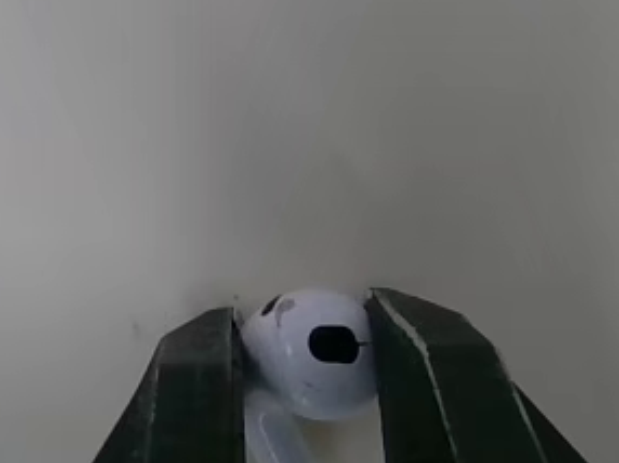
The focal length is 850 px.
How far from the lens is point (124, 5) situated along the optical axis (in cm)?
9.3

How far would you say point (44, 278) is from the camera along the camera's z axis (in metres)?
0.10

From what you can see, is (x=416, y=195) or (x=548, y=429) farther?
(x=416, y=195)

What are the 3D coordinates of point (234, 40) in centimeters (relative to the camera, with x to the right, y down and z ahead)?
(-0.9, -2.2, 9.6)

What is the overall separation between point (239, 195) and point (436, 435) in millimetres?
40

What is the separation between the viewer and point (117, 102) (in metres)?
0.10

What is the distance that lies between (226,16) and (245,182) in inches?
0.76

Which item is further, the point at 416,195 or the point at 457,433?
the point at 416,195

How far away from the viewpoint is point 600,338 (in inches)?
4.26

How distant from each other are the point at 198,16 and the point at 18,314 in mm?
41

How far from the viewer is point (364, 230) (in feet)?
0.34

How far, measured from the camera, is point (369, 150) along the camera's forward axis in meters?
0.10

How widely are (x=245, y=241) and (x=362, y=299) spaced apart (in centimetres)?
1.6

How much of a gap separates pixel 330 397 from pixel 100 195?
0.04 meters

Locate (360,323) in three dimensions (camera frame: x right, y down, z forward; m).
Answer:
(0.005, 0.010, 0.093)

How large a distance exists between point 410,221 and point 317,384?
24mm

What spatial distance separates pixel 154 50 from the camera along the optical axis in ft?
0.31

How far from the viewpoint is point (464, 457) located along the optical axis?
2.67 inches

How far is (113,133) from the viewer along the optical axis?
96mm

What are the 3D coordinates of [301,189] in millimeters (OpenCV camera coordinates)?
(-1, -5, 101)
